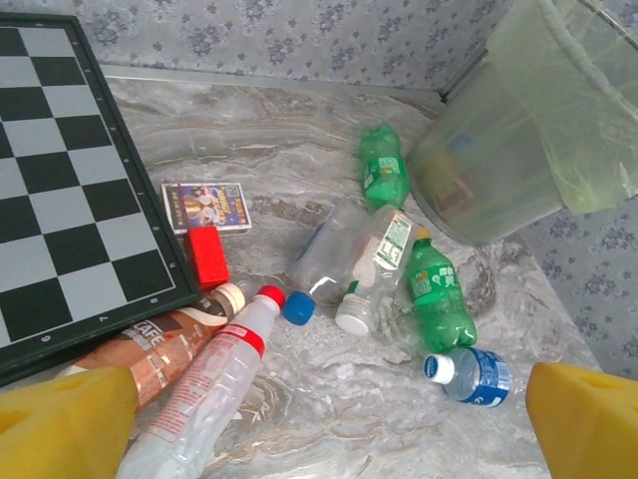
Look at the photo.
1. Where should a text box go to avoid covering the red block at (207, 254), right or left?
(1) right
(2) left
(1) right
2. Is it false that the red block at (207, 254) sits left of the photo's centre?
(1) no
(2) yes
(1) no
